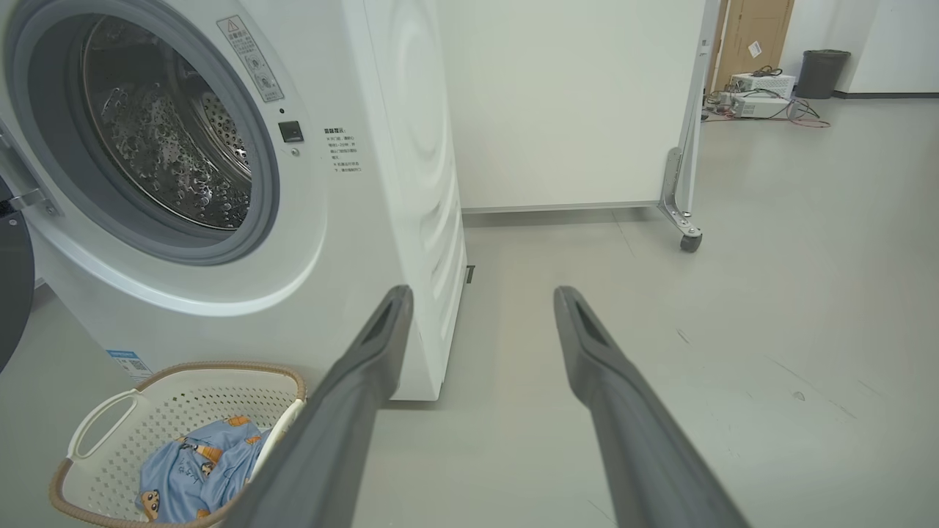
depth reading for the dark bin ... 215.4 cm
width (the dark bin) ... 22.3 cm
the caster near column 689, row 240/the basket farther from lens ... The caster
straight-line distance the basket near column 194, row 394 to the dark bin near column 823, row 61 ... 350.9 cm
